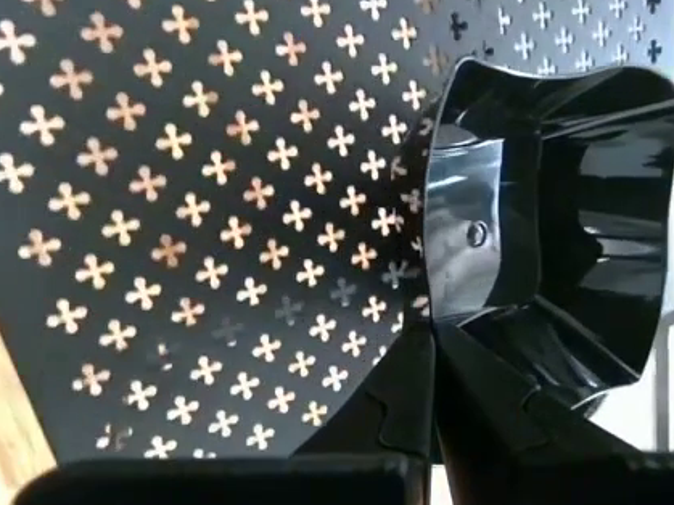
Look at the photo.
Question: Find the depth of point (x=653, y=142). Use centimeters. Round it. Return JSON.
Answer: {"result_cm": 12}

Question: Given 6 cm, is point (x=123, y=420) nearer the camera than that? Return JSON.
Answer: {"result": false}

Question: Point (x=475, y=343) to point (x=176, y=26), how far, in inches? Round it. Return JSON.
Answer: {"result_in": 4}

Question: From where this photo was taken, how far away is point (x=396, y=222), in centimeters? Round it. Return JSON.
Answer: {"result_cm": 15}

